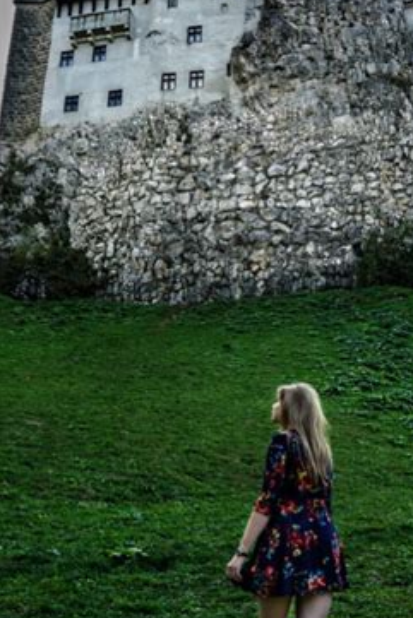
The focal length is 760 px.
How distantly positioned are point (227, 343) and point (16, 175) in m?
27.2

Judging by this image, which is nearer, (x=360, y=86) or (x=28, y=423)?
(x=28, y=423)

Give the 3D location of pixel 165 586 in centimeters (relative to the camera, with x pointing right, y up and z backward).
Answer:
(-57, -388, -1055)

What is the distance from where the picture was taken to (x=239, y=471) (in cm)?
1727

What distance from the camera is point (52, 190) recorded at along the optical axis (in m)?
51.7

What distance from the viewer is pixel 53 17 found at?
59027mm

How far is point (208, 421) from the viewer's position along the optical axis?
833 inches

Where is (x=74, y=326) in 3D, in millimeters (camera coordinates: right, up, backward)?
(-5972, -806, -35261)

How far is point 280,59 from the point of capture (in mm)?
50147

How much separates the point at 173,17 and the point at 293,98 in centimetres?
1246

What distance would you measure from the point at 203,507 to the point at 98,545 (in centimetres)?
323

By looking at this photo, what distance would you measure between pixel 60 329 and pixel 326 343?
39.0 ft

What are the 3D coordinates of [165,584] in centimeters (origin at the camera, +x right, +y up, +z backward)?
(-57, -388, -1062)

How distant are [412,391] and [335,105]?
27686mm

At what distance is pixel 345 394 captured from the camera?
2471 cm

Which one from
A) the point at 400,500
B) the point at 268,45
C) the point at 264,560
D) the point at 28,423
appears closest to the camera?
the point at 264,560

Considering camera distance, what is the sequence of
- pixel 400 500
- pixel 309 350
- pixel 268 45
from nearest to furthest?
pixel 400 500, pixel 309 350, pixel 268 45

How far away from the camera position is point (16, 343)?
30.9m

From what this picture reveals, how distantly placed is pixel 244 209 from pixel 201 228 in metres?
2.84

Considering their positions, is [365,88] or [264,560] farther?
[365,88]

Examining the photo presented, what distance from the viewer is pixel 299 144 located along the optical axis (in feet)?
156

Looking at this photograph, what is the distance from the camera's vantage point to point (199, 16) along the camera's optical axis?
181 feet
